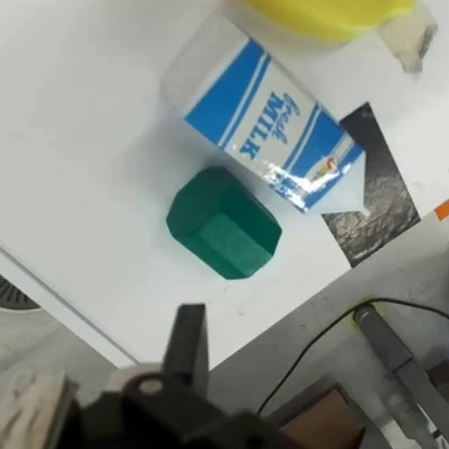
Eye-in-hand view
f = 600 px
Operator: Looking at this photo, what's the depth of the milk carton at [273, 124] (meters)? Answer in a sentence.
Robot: Looking through the camera, the milk carton at [273, 124] is about 0.23 m away.
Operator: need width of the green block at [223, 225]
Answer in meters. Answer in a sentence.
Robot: Side to side, the width of the green block at [223, 225] is about 0.04 m.
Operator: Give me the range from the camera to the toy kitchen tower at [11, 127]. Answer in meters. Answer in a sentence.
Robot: The toy kitchen tower at [11, 127] is at a depth of 0.25 m.
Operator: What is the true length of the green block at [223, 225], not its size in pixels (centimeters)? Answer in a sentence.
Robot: In the real world, the longest dimension of the green block at [223, 225] is about 5 cm.
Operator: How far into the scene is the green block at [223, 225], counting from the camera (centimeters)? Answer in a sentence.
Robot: The camera is separated from the green block at [223, 225] by 26 cm.
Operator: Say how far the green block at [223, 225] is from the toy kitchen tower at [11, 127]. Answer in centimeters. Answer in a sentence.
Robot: The estimated distance from the toy kitchen tower at [11, 127] to the green block at [223, 225] is 10 cm.
